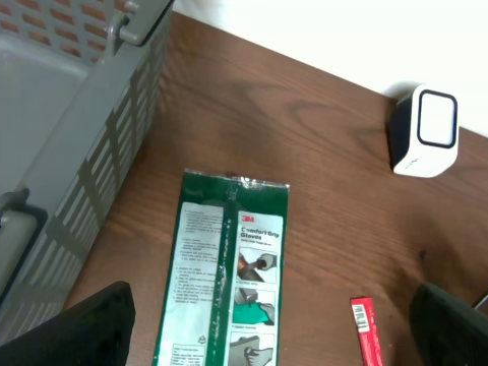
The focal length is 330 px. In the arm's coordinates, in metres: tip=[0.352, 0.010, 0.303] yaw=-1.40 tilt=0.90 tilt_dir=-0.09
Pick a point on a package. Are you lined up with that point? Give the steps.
Package: pixel (219, 326)
Where the gripper would land if lowered straight down: (181, 318)
Offset right in the image ≈ 0.043 m
Offset up in the image ≈ -0.008 m
Image right, in the arm's axes = (cos(yaw), sin(yaw)) = (cos(-1.40), sin(-1.40)) = (0.170, -0.985)
Image up, in the arm's axes = (-sin(yaw), cos(yaw)) = (0.985, 0.170)
Move = offset right × image right + offset up × image up = 0.043 × (0.170, -0.985) + (-0.008) × (0.985, 0.170) = (-0.001, -0.044) m
Target = tip + move = (0.352, 0.010) + (-0.001, -0.044) = (0.351, -0.034) m
Length of the move = √((-0.001)² + (-0.044)²) = 0.044 m
Lined up (within 0.02 m)? 0.044 ≥ 0.02, so no
